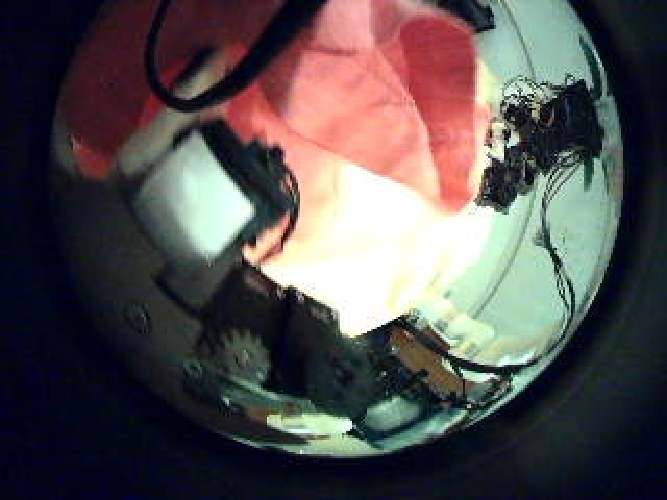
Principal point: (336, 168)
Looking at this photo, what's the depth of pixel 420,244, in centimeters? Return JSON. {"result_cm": 27.3}
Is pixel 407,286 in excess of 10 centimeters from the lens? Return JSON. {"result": true}
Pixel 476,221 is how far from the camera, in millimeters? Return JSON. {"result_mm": 376}
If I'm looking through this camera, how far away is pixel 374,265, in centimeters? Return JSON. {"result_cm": 23.8}
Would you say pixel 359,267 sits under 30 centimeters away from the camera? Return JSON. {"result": true}
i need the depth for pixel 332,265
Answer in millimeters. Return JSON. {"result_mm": 208}
